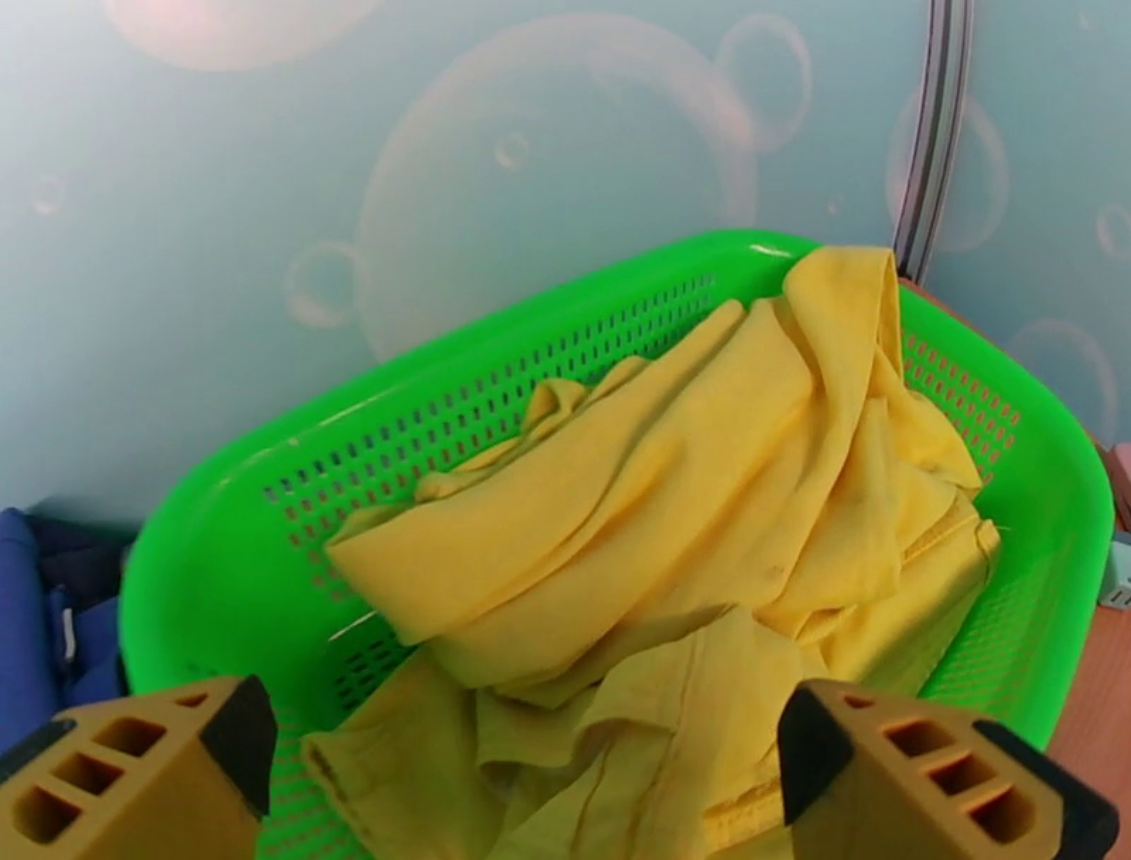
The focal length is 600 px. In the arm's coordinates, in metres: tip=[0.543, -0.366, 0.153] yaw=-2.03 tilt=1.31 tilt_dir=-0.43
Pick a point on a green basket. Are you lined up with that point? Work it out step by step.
Green basket: pixel (233, 593)
Spot straight below the gripper: (568, 812)
Offset right in the image ≈ -0.123 m
Offset up in the image ≈ 0.072 m
Image right, in the arm's axes = (cos(yaw), sin(yaw)) = (cos(-2.03), sin(-2.03)) = (-0.443, -0.896)
Image up, in the arm's axes = (-sin(yaw), cos(yaw)) = (0.896, -0.443)
Move = offset right × image right + offset up × image up = -0.123 × (-0.443, -0.896) + 0.072 × (0.896, -0.443) = (0.119, 0.078) m
Target = tip + move = (0.543, -0.366) + (0.119, 0.078) = (0.662, -0.288) m
Distance to move = √(0.119² + 0.078²) = 0.142 m
Lined up (within 0.02 m)? 0.142 ≥ 0.02, so no
